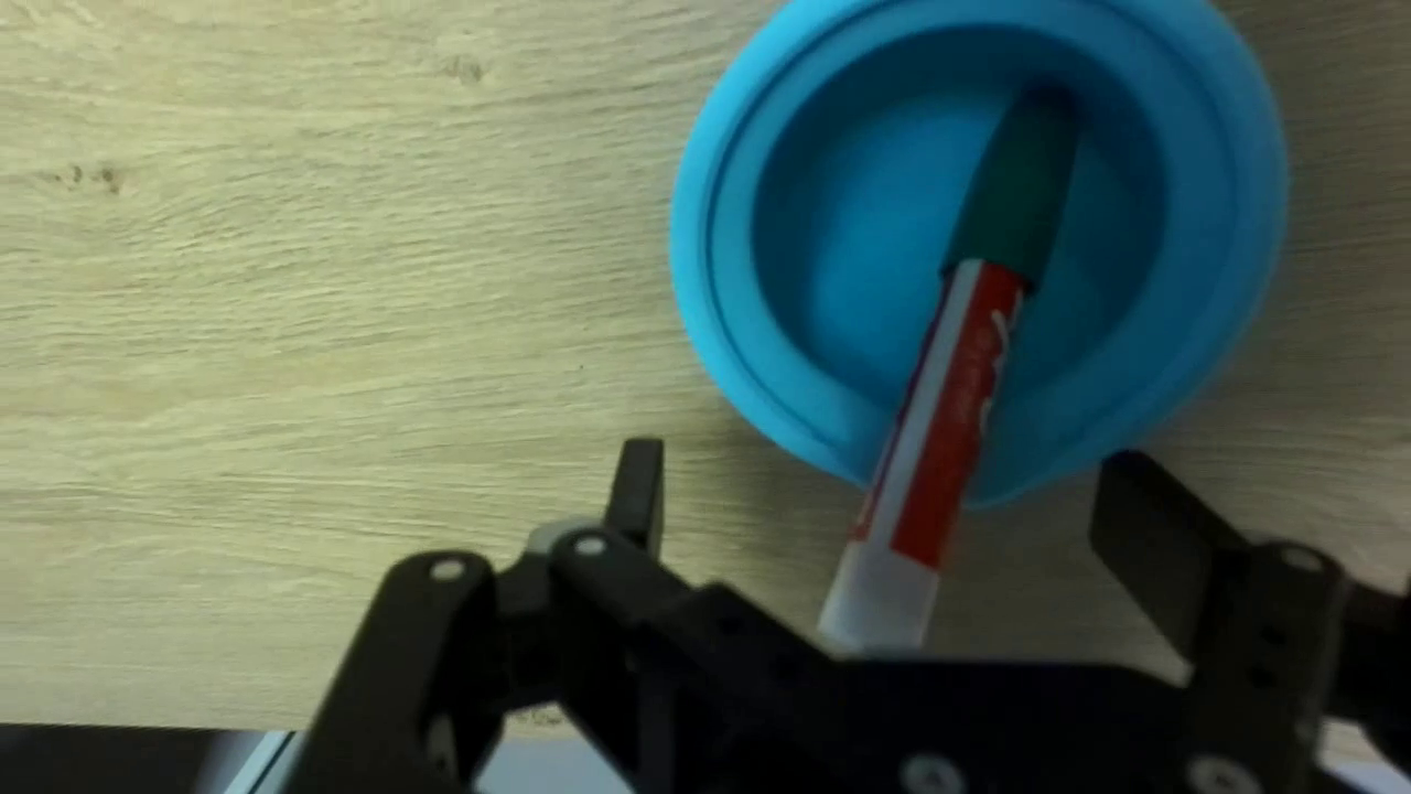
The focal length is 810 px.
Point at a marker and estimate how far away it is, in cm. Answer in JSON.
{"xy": [949, 408], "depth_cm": 14.1}
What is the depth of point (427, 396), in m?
0.272
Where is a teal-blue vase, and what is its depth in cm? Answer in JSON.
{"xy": [711, 275], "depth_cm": 15.6}
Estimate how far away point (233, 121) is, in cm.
23.1
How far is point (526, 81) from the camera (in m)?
0.213
